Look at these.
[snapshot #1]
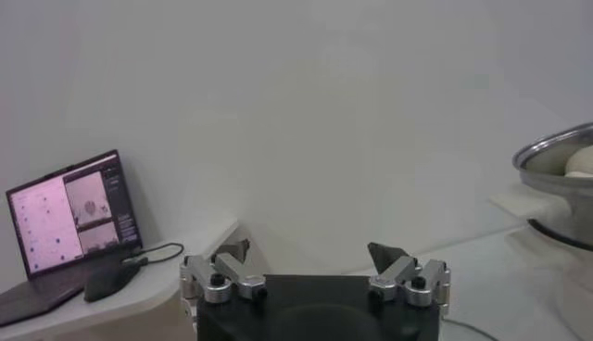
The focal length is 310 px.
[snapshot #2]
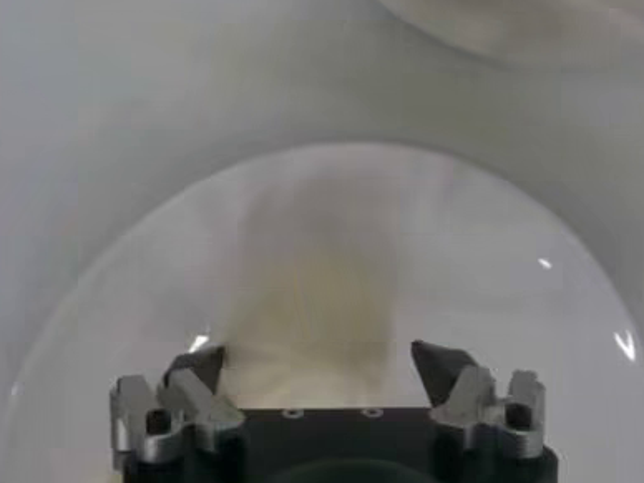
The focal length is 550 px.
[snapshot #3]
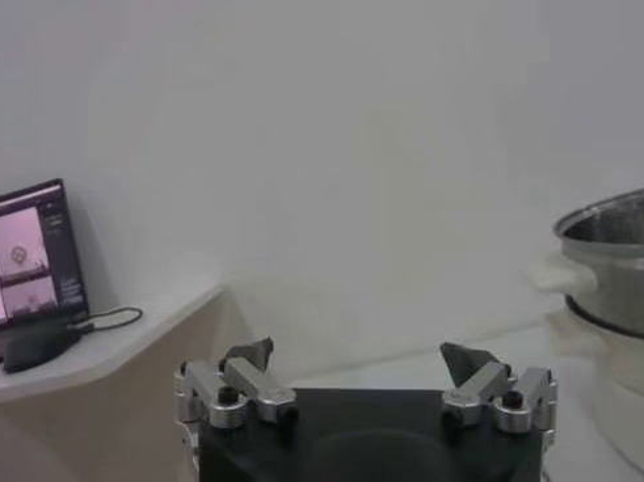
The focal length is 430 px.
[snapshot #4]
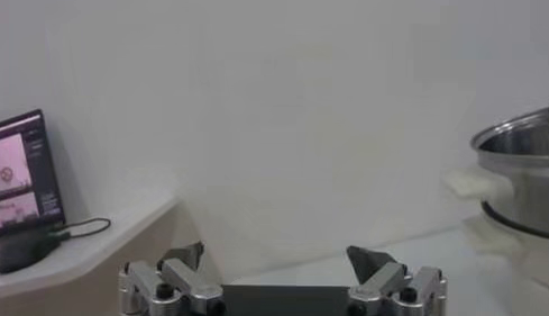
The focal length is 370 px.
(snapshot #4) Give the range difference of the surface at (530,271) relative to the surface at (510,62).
-11.2 inches.
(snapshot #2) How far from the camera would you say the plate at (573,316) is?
10.8 inches.
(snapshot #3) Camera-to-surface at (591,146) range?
25.4 inches.
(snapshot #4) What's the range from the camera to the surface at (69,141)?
31.1 inches.
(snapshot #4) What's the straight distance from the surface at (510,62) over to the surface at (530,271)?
16.9 inches.
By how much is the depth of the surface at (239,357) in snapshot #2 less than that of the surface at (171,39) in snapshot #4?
18.8 inches.
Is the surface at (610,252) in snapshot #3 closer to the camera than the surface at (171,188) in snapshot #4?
Yes.
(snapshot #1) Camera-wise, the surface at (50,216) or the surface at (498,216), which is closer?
The surface at (498,216).
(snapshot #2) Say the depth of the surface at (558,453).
11.2 inches.
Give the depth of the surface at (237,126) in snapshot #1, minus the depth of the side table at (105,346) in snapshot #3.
6.7 inches.
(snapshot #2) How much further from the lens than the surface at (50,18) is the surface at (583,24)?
2.3 inches.
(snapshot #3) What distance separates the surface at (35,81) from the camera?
31.3 inches.
